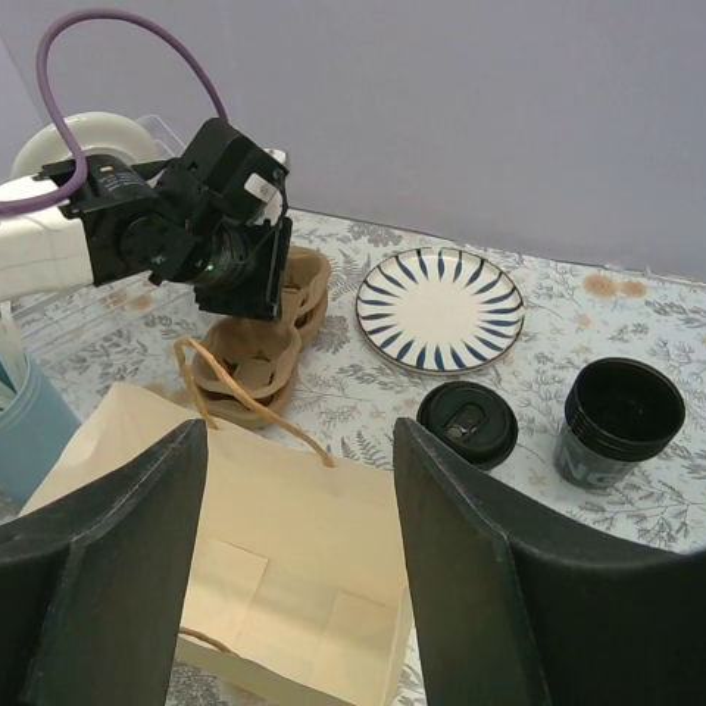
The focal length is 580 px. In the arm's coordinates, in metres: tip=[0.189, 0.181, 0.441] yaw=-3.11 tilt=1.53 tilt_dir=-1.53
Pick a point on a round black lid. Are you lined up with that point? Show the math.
Round black lid: pixel (468, 424)
Going straight down, the gripper lands at: (356, 692)
Offset right in the image ≈ 0.112 m
Offset up in the image ≈ 0.194 m
Image right, in the arm's axes = (cos(yaw), sin(yaw)) = (cos(-3.11), sin(-3.11)) = (-1.000, -0.032)
Image up, in the arm's axes = (-sin(yaw), cos(yaw)) = (0.032, -1.000)
Move = offset right × image right + offset up × image up = 0.112 × (-1.000, -0.032) + 0.194 × (0.032, -1.000) = (-0.106, -0.198) m
Goal = tip + move = (0.189, 0.181) + (-0.106, -0.198) = (0.083, -0.017) m
Distance to move = √((-0.106)² + (-0.198)²) = 0.225 m
Lined up (within 0.02 m)? 0.225 ≥ 0.02, so no
